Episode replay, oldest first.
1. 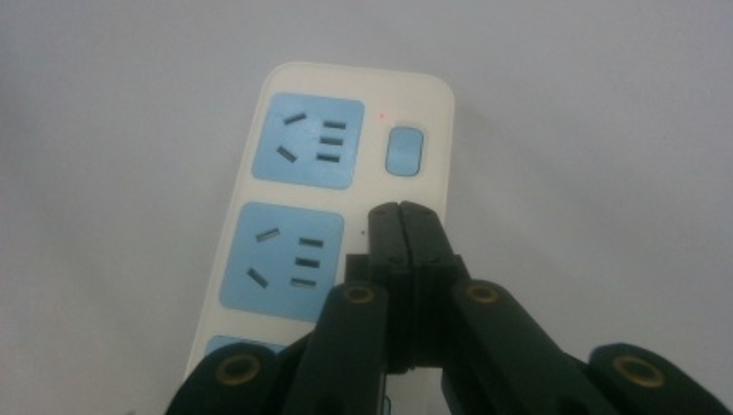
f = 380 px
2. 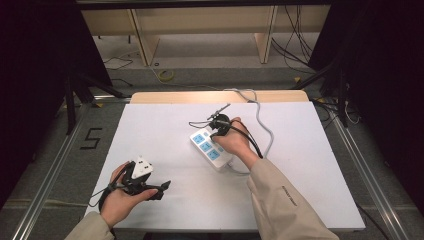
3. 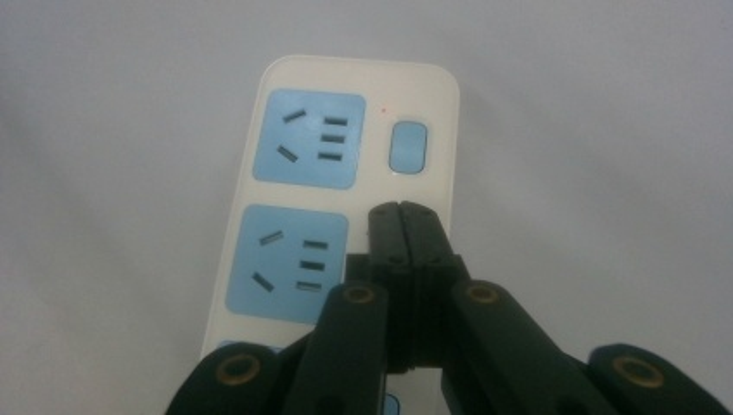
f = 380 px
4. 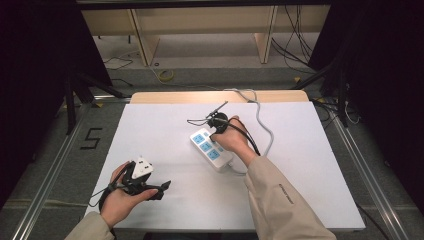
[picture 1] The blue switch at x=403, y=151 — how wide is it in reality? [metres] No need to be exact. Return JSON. {"answer_m": 0.01}
